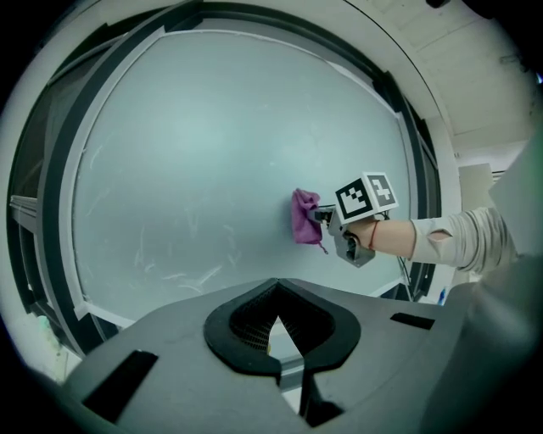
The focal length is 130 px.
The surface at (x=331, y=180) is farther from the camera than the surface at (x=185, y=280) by 11.8 cm.
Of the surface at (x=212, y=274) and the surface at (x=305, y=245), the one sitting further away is the surface at (x=305, y=245).
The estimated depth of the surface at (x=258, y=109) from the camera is 30.7 cm.
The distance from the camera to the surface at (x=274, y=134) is 32.2 cm.
